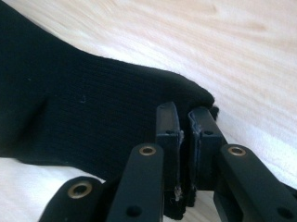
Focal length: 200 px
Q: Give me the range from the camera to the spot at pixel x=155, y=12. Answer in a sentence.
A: Seen from the camera, the spot at pixel x=155, y=12 lies at a depth of 204 mm.
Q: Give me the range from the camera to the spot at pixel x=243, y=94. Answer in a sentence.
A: Seen from the camera, the spot at pixel x=243, y=94 lies at a depth of 154 mm.
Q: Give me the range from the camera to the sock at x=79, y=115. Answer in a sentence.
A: Seen from the camera, the sock at x=79, y=115 lies at a depth of 155 mm.
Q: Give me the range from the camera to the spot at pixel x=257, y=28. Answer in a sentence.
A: Seen from the camera, the spot at pixel x=257, y=28 lies at a depth of 179 mm.
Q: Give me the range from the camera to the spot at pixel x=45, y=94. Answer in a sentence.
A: Seen from the camera, the spot at pixel x=45, y=94 lies at a depth of 174 mm.
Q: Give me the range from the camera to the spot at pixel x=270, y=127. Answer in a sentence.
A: Seen from the camera, the spot at pixel x=270, y=127 lies at a depth of 141 mm.
